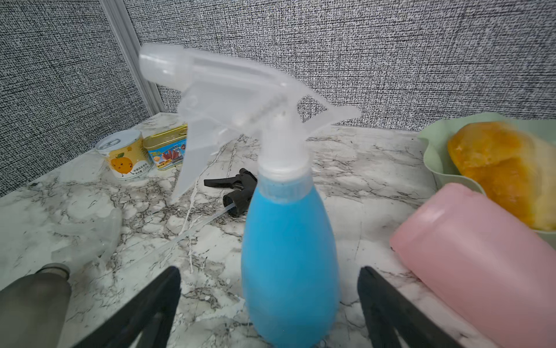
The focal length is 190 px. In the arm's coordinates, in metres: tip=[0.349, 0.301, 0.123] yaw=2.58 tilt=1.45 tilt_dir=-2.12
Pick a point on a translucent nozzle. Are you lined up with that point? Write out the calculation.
Translucent nozzle: pixel (241, 90)
Spot straight below the gripper: (282, 328)
Error right in the image ≈ -0.004 m
Error up in the image ≈ 0.039 m
Image right, in the arm's axes = (cos(yaw), sin(yaw)) = (cos(2.58), sin(2.58)) = (-0.846, 0.533)
Image up, in the arm's axes = (-sin(yaw), cos(yaw)) = (-0.533, -0.846)
Move = error right · image right + error up · image up = -0.004 · (-0.846, 0.533) + 0.039 · (-0.533, -0.846) = (-0.017, -0.035) m
Goal = tip + move = (0.349, 0.301) + (-0.017, -0.035) = (0.332, 0.266) m
Distance to move = √((-0.017)² + (-0.035)²) = 0.039 m
Lined up (within 0.02 m)? 0.039 ≥ 0.02, so no
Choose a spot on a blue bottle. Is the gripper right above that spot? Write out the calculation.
Blue bottle: pixel (290, 255)
Spot straight below the gripper: (282, 328)
Error right in the image ≈ 0.010 m
Error up in the image ≈ 0.014 m
Image right, in the arm's axes = (cos(yaw), sin(yaw)) = (cos(2.58), sin(2.58)) = (-0.846, 0.533)
Image up, in the arm's axes = (-sin(yaw), cos(yaw)) = (-0.533, -0.846)
Move = error right · image right + error up · image up = 0.010 · (-0.846, 0.533) + 0.014 · (-0.533, -0.846) = (-0.016, -0.007) m
Goal = tip + move = (0.349, 0.301) + (-0.016, -0.007) = (0.333, 0.294) m
Distance to move = √((-0.016)² + (-0.007)²) = 0.017 m
Lined up (within 0.02 m)? 0.017 < 0.02, so yes
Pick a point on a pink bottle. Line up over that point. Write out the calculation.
Pink bottle: pixel (481, 255)
Spot straight below the gripper: (282, 328)
Error right in the image ≈ 0.146 m
Error up in the image ≈ 0.033 m
Image right, in the arm's axes = (cos(yaw), sin(yaw)) = (cos(2.58), sin(2.58)) = (-0.846, 0.533)
Image up, in the arm's axes = (-sin(yaw), cos(yaw)) = (-0.533, -0.846)
Move = error right · image right + error up · image up = 0.146 · (-0.846, 0.533) + 0.033 · (-0.533, -0.846) = (-0.141, 0.050) m
Goal = tip + move = (0.349, 0.301) + (-0.141, 0.050) = (0.208, 0.351) m
Distance to move = √((-0.141)² + 0.050²) = 0.150 m
Lined up to begin with (within 0.02 m)? 0.150 ≥ 0.02, so no
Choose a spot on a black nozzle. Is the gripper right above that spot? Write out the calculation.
Black nozzle: pixel (237, 186)
Spot straight below the gripper: (282, 328)
Error right in the image ≈ -0.066 m
Error up in the image ≈ 0.189 m
Image right, in the arm's axes = (cos(yaw), sin(yaw)) = (cos(2.58), sin(2.58)) = (-0.846, 0.533)
Image up, in the arm's axes = (-sin(yaw), cos(yaw)) = (-0.533, -0.846)
Move = error right · image right + error up · image up = -0.066 · (-0.846, 0.533) + 0.189 · (-0.533, -0.846) = (-0.045, -0.195) m
Goal = tip + move = (0.349, 0.301) + (-0.045, -0.195) = (0.304, 0.106) m
Distance to move = √((-0.045)² + (-0.195)²) = 0.200 m
Lined up (within 0.02 m)? 0.200 ≥ 0.02, so no
